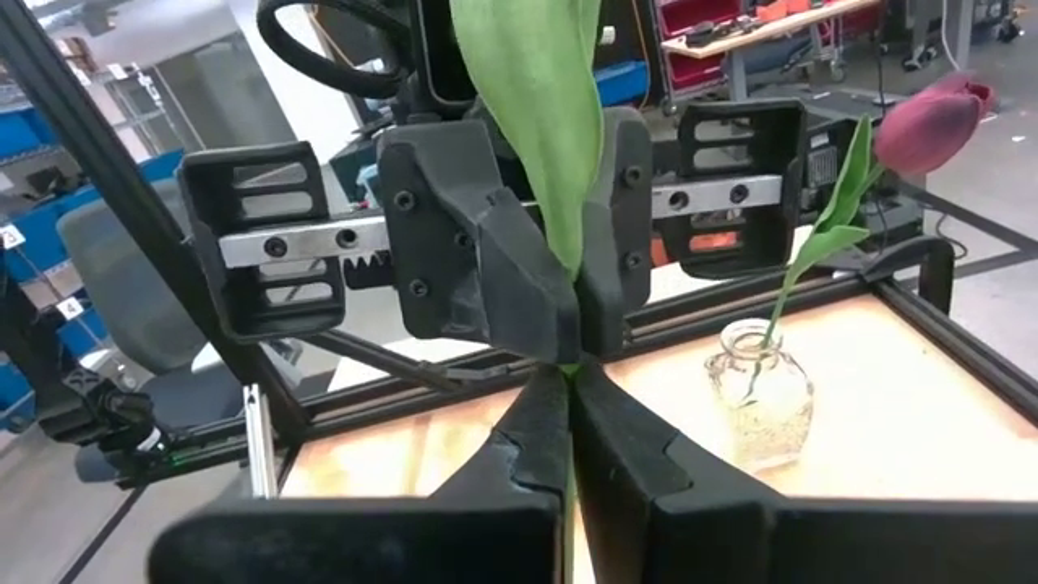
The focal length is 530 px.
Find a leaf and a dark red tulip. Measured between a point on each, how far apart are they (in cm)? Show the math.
Leaf: at (527, 39), depth ≈ 9.6 cm
Dark red tulip: at (928, 127), depth ≈ 22.8 cm
Gap across the image ≈ 18.0 cm
Depth gap = 22.8 - 9.6 = 13.2 cm
Distance = √(gap across the image² + depth gap²) = √(18.0² + 13.2²) = 22.3 cm
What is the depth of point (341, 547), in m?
0.035
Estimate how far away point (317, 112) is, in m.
4.605
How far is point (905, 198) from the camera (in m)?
2.045
